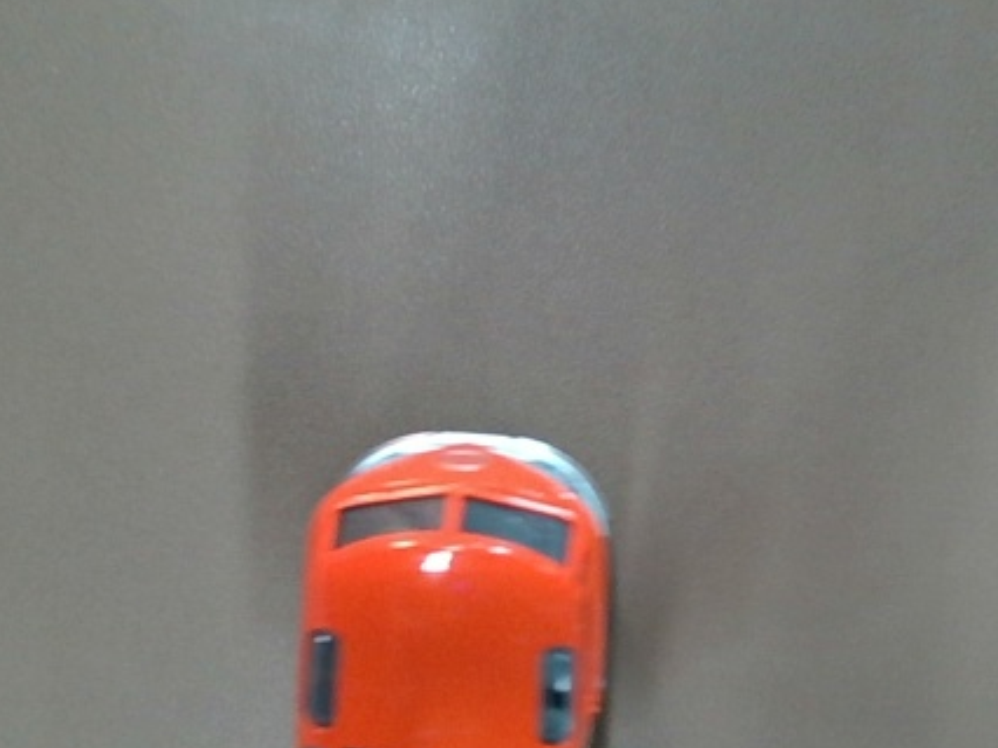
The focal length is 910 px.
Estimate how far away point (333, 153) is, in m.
0.174
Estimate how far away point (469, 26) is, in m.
0.170
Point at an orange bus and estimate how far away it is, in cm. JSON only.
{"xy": [455, 643], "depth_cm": 13.2}
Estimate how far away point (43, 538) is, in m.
0.185
